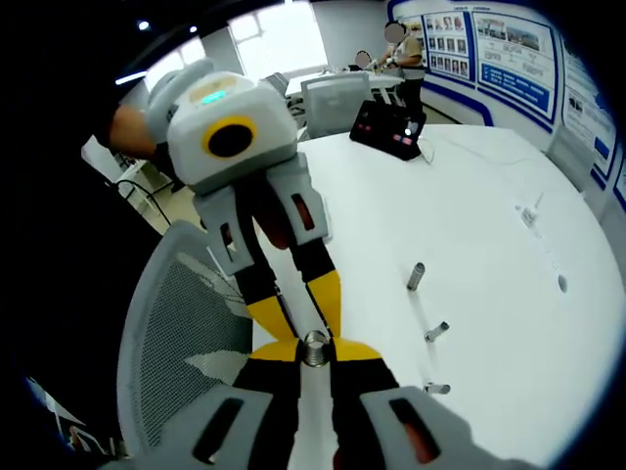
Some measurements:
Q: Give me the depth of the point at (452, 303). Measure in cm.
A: Estimated at 23.9 cm.
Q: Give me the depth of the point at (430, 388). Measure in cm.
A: Estimated at 16.8 cm.
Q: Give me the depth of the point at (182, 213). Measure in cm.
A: Estimated at 206.7 cm.
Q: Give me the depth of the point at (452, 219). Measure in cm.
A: Estimated at 32.6 cm.
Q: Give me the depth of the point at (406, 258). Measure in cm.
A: Estimated at 30.4 cm.
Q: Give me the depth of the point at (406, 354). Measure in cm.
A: Estimated at 21.6 cm.
